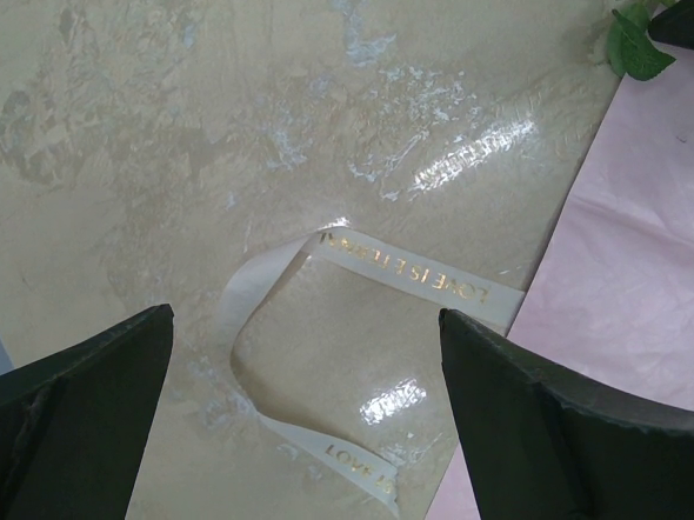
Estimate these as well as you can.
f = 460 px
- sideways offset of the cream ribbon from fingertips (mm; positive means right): 59
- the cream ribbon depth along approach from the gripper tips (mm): 100
